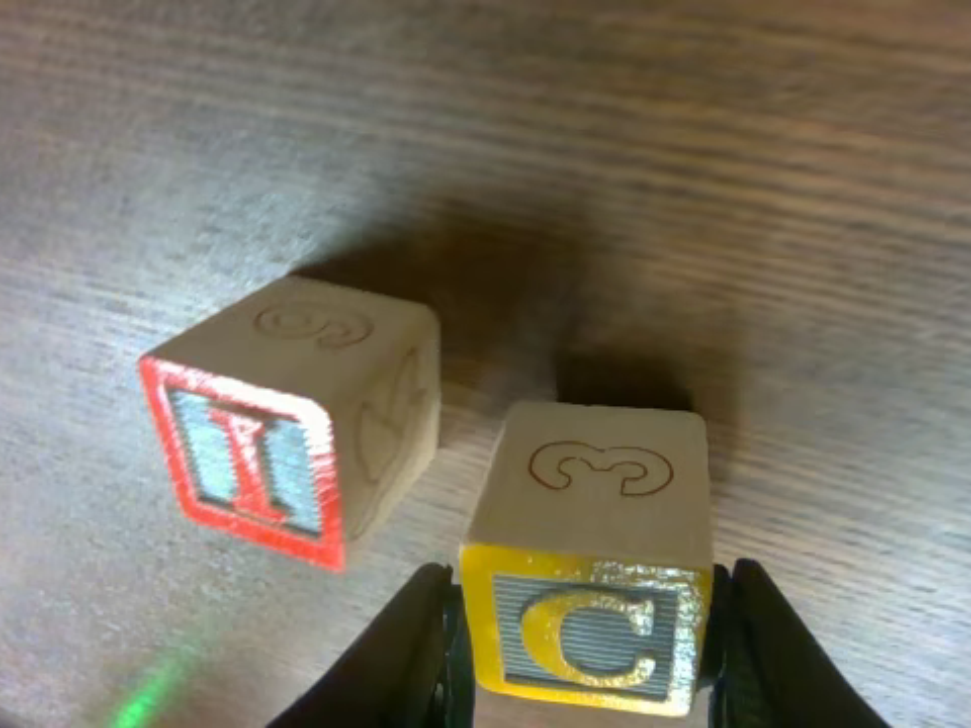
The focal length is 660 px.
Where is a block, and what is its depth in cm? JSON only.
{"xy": [294, 387], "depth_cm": 8.4}
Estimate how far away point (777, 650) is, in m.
0.066
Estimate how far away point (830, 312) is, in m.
0.087
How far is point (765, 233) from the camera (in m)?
0.085
